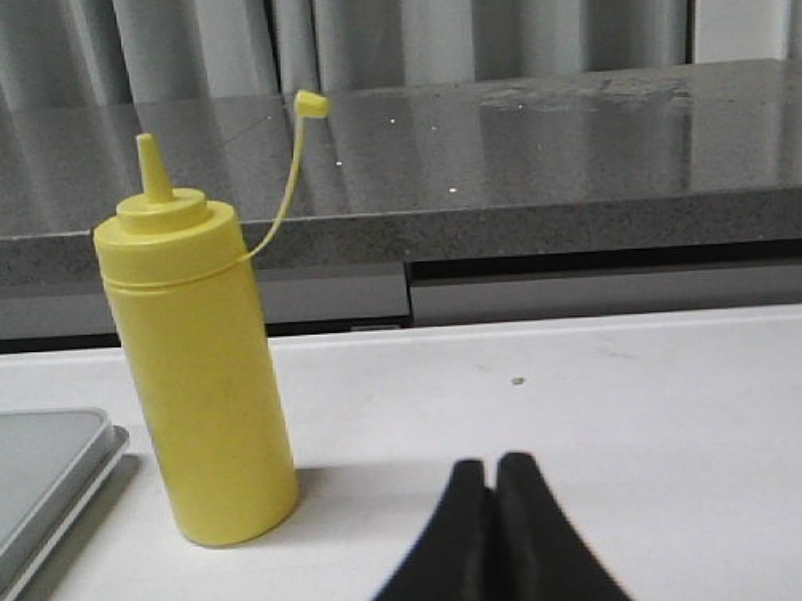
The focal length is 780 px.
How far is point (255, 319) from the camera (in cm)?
37.4
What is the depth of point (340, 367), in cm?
56.6
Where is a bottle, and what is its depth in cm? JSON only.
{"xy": [176, 271], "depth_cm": 33.5}
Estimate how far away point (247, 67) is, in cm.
113.3
